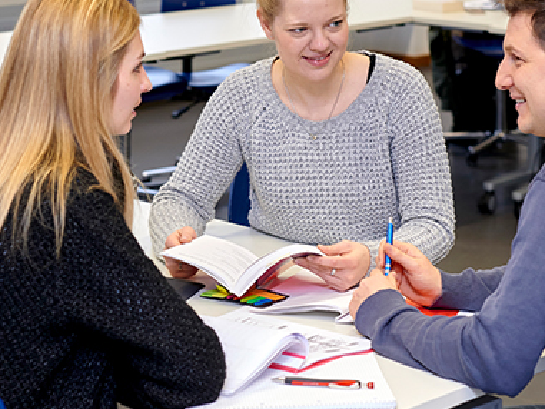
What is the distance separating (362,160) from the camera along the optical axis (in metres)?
2.31

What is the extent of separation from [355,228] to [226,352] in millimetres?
732

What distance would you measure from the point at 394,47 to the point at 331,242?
244 inches

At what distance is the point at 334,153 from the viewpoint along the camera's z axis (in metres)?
2.32

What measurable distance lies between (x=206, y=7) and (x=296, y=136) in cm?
343

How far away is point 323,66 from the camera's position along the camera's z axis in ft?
7.42

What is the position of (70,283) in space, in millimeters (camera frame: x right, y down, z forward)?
(-239, 94, 1409)

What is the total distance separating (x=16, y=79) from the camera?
153 centimetres

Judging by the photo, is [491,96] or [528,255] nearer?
[528,255]

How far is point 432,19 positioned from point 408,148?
122 inches

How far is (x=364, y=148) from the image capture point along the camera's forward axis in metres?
2.31

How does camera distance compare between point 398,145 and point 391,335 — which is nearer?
point 391,335

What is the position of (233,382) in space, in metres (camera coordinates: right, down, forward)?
(-0.05, 0.24, 1.57)

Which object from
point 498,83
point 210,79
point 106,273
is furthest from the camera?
point 210,79

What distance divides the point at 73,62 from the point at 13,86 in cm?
8

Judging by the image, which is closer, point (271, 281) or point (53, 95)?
point (53, 95)

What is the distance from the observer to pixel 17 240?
55.7 inches

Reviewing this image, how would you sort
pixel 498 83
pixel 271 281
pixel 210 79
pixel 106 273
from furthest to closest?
1. pixel 210 79
2. pixel 271 281
3. pixel 498 83
4. pixel 106 273

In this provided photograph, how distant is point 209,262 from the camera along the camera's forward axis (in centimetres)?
194

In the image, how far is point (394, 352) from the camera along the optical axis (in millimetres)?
1690

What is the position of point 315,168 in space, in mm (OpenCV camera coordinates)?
(85, -72, 2324)

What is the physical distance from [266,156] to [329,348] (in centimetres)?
70

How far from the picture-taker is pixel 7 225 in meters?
1.43
